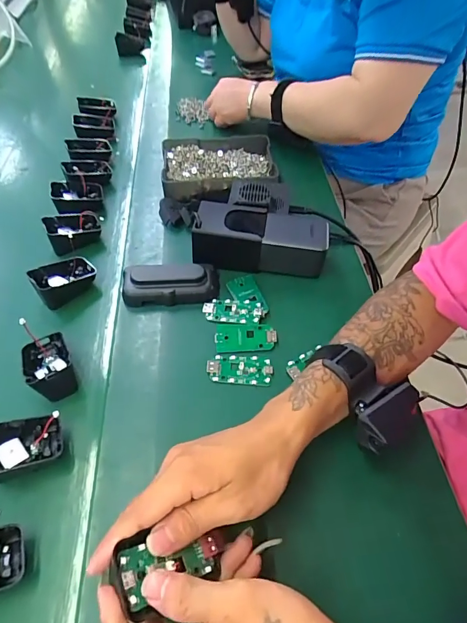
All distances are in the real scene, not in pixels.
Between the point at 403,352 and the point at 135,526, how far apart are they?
0.26 metres

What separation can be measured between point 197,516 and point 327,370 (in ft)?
0.49

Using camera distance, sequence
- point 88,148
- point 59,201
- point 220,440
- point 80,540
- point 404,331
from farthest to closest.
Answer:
point 88,148 > point 59,201 > point 404,331 > point 80,540 > point 220,440

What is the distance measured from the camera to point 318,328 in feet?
1.43

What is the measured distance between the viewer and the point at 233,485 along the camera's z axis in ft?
0.85

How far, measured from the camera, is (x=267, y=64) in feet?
2.90

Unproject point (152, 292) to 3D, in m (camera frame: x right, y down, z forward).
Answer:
(-0.090, -0.021, 0.447)

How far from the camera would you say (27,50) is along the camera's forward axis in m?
1.14

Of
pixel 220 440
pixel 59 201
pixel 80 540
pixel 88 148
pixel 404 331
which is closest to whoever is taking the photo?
pixel 220 440

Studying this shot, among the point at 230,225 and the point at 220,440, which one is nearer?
the point at 220,440

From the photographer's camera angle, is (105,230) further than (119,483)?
Yes

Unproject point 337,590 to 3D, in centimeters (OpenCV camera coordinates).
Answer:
(7.8, 21.1, 30.3)

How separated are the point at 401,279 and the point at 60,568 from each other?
1.254ft

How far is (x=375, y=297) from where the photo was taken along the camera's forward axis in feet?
1.27

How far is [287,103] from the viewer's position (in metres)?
0.59

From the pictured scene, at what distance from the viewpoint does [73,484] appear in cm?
34.7

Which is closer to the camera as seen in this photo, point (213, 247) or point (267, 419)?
point (267, 419)

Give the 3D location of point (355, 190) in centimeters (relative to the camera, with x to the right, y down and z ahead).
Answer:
(22.4, -22.2, 73.6)

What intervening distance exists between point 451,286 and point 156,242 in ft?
1.14

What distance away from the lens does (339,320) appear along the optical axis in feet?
1.46

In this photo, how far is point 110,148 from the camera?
0.66 metres

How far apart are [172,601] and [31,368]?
0.27 m

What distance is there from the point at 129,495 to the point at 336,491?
0.561ft
